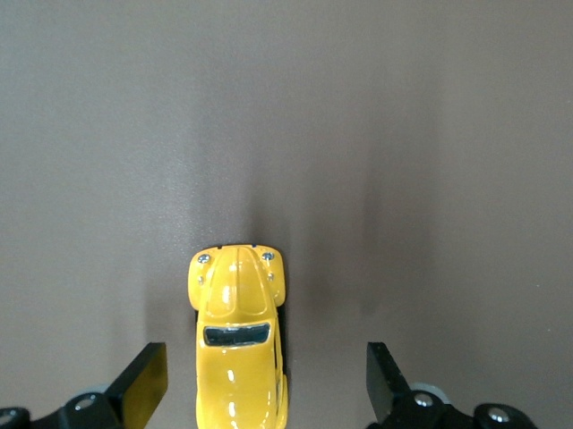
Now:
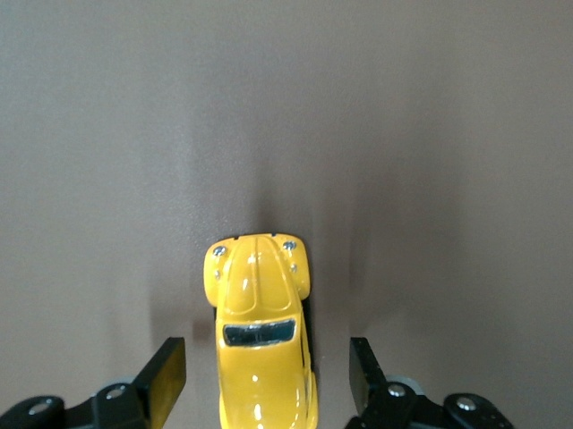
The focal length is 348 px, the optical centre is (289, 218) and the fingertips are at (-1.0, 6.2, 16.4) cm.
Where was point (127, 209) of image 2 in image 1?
[119, 216]
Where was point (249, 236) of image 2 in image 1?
[231, 246]
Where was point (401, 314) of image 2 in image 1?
[369, 320]
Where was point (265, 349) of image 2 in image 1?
[241, 350]
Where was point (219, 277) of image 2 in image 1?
[202, 283]
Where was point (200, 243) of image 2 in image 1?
[185, 251]
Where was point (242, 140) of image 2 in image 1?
[229, 158]
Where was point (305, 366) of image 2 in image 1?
[277, 367]
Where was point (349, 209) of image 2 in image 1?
[325, 225]
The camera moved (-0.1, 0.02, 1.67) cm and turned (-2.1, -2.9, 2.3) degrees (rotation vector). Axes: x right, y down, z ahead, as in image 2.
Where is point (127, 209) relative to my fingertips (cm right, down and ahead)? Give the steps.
Match in image 1: (119, 216)
Lens distortion: small
Corrected for the turn = (119, 216) rotated by (2.1, 2.9, -2.3) degrees = (140, 210)
Shift in x = 140 - 127 = 13 px
Pixels from centre = 140 - 289 = -149 px
Depth = (focal length * move right - pixels from centre * move ahead) / shift = (348 * (-0.1) - (-149) * 1.67) / 13 = (-34.8 - (-248.83)) / 13 = 214.03 / 13 = 16.5 cm
Right of the camera = (x - centre x) * depth / focal length = (127 - 289) * 16.5 / 348 = -7.7 cm
Down from the camera = (y - centre y) * depth / focal length = (209 - 218) * 16.5 / 348 = -0.4 cm
From the fingertips = (right, down, depth) - fingertips = (-7.7, -0.4, 16.5) - (-1.0, 6.2, 16.4) = (-6.7, -6.6, 0.1) cm
Would the fingertips close on that exact spot? no
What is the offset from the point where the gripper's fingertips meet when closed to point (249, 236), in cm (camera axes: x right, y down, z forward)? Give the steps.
Match in image 1: (231, 246)
Lens distortion: small
Corrected for the turn = (231, 246) rotated by (2.1, 2.9, -2.3) degrees = (250, 235)
Shift in x = 250 - 249 = 1 px, too small to triangulate
Depth by eye: about 15.3 cm
Right of the camera = (x - centre x) * depth / focal length = (249 - 289) * 15.3 / 348 = -1.8 cm
Down from the camera = (y - centre y) * depth / focal length = (236 - 218) * 15.3 / 348 = 0.8 cm
From the fingertips = (right, down, depth) - fingertips = (-1.8, 0.8, 15.3) - (-1.0, 6.2, 16.4) = (-0.8, -5.4, -1.1) cm
Would the fingertips close on that exact spot? no
